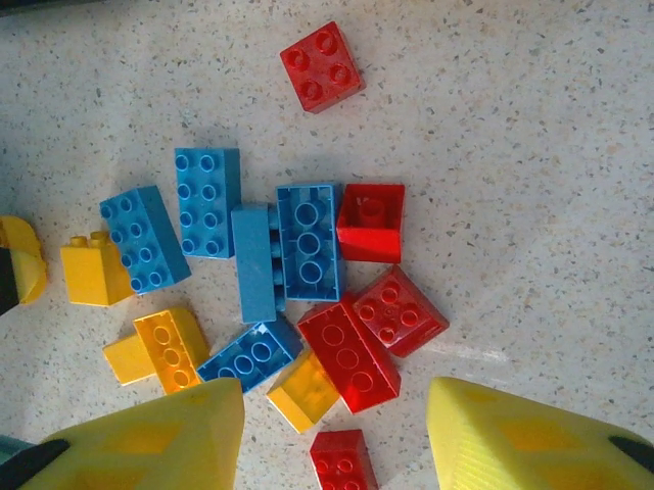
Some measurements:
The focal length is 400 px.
**Question:** distance from camera to the single red brick? Answer in a sentence.
**Answer:** The distance from the camera to the single red brick comes out to 0.196 meters.

**Question:** To pick up the single red brick, how wide is it across? Answer in a sentence.
**Answer:** The true width of the single red brick is 0.032 meters.

